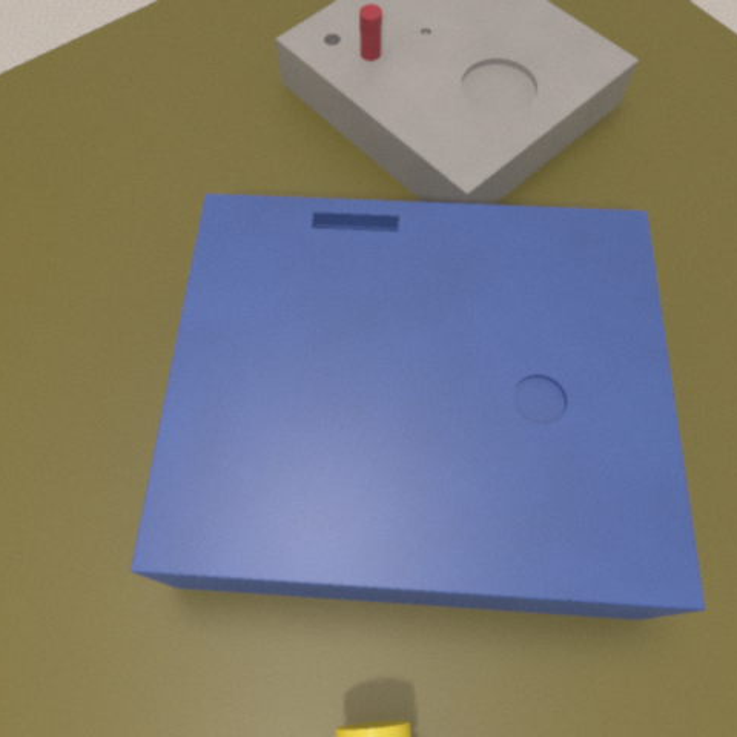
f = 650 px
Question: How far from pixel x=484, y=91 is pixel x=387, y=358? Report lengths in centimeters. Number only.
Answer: 21

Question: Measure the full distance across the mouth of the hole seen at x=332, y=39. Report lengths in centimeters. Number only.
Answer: 1

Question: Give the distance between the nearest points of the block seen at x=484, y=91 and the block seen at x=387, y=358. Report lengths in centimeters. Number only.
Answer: 3

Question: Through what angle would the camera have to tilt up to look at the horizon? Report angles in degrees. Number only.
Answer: 66

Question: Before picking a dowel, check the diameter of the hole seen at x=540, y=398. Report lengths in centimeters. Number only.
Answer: 2

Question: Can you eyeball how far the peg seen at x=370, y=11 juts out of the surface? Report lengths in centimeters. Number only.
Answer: 3

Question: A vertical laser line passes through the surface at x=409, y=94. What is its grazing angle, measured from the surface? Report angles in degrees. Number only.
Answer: 90

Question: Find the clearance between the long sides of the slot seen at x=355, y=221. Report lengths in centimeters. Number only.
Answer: 1

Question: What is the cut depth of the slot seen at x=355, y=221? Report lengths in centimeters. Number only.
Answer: 1

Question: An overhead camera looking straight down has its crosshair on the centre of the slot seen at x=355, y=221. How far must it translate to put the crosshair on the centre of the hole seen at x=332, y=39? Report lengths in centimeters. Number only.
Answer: 17

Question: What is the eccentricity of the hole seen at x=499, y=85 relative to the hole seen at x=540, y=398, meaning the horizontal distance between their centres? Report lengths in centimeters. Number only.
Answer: 22

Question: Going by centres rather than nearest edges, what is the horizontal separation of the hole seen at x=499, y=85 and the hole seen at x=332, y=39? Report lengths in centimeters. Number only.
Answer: 11

